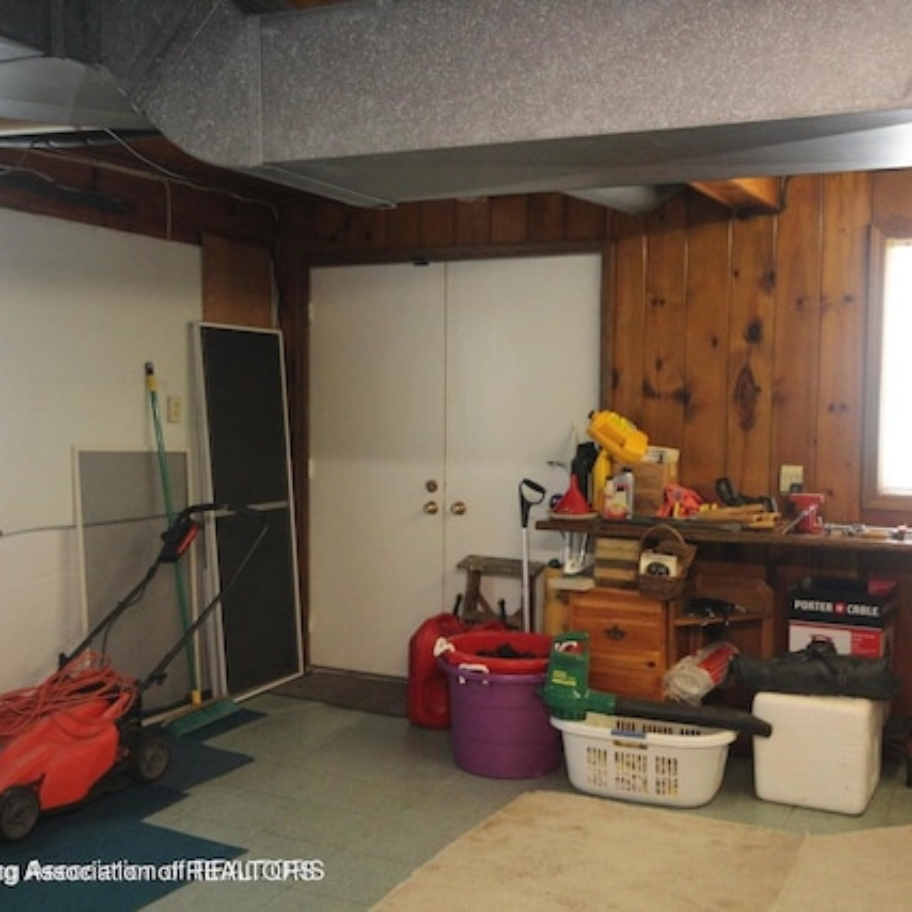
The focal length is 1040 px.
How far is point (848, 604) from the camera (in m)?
3.77
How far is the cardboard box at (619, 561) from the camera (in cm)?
397.5
